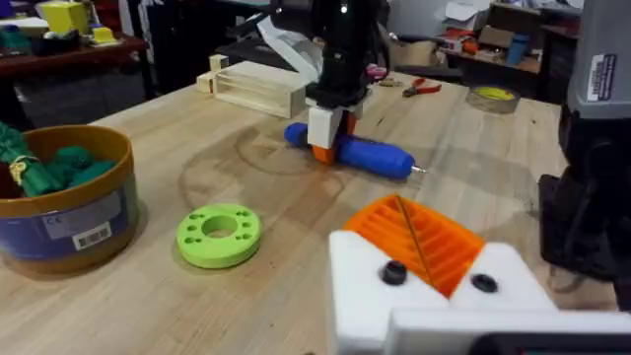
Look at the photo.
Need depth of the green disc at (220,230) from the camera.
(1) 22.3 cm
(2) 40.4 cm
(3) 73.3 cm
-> 2
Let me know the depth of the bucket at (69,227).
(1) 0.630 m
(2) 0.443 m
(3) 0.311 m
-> 3
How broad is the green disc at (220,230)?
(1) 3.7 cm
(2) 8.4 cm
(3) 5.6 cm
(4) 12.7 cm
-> 2
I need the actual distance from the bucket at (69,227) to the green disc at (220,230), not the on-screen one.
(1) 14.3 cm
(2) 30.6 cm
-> 1
